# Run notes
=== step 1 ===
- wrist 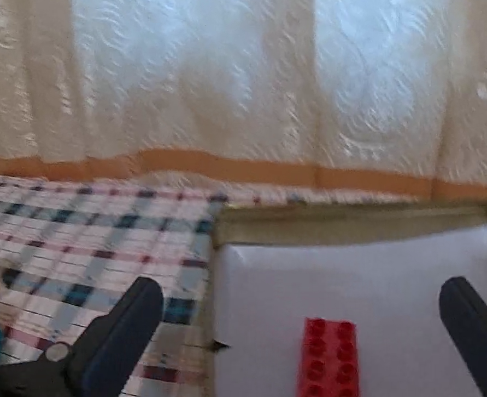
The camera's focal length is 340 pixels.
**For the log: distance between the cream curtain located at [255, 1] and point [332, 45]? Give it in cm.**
9.1

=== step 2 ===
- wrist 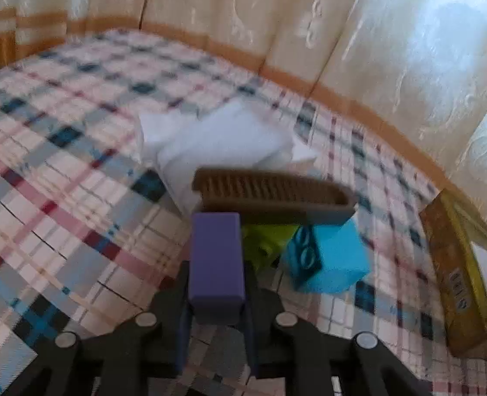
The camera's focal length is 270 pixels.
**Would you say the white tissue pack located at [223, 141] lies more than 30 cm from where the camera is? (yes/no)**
no

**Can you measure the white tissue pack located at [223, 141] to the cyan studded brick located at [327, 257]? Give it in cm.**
8.8

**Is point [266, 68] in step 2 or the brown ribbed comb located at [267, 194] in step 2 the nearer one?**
brown ribbed comb located at [267, 194] in step 2

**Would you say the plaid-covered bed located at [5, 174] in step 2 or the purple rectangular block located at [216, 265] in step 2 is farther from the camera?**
plaid-covered bed

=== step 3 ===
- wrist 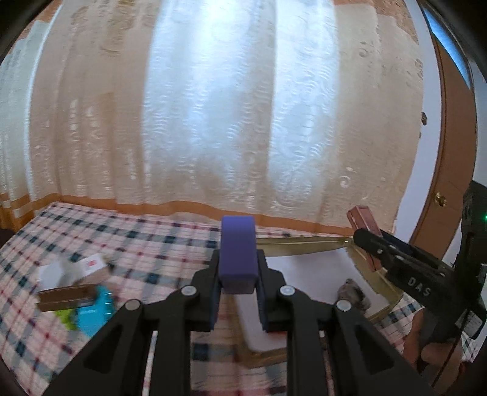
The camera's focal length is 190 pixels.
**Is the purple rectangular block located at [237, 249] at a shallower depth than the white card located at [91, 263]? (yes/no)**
yes

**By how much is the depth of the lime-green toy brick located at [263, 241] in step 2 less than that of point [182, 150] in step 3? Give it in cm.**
24.9

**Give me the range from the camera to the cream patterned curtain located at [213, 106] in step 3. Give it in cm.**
34.2

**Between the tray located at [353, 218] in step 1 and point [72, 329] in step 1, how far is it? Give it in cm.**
24.3

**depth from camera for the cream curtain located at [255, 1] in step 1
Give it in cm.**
28.2

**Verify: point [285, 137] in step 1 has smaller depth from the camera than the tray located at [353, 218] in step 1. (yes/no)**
no

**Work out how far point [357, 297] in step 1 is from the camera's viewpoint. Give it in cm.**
23.1

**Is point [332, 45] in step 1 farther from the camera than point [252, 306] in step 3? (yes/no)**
yes

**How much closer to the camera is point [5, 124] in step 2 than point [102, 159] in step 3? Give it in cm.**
20.2

